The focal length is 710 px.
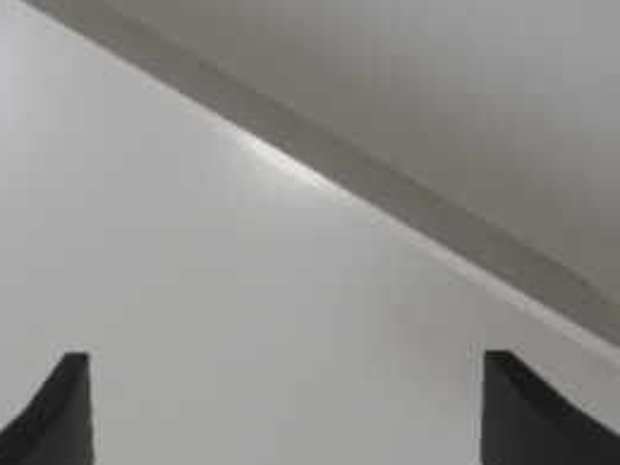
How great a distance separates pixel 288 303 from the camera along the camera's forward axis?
205mm

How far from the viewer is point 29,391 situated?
0.710ft

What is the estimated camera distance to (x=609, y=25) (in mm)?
187

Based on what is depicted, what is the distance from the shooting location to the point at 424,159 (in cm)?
19.7

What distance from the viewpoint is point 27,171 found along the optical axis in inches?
7.93

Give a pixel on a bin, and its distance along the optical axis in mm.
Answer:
[1, 219], 205 mm

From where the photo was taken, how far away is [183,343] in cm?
21.0

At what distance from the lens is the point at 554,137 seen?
0.635 feet

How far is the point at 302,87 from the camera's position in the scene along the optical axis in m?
0.194
